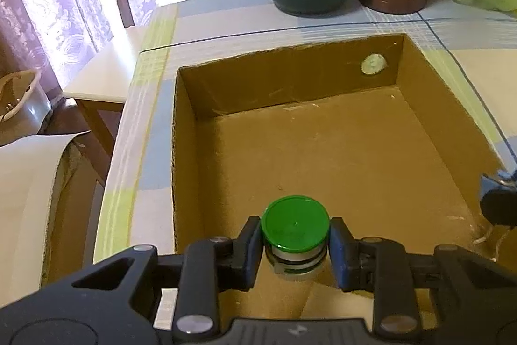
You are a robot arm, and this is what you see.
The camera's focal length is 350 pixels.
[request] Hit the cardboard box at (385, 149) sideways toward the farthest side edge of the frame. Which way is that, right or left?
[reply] left
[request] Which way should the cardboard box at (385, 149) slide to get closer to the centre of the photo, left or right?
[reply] left
